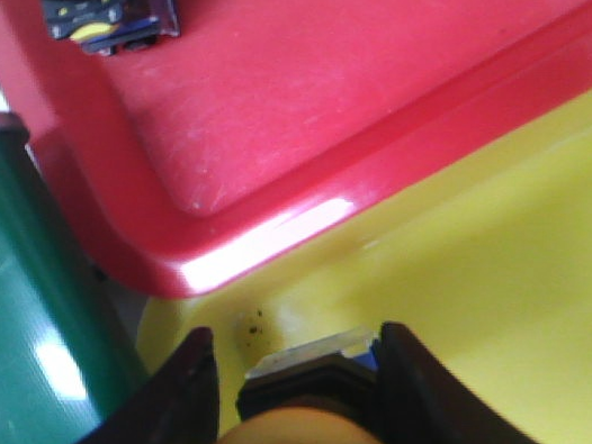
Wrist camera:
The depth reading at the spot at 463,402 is 8 centimeters.
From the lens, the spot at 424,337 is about 19 centimeters away.
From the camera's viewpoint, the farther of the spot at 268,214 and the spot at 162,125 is the spot at 162,125.
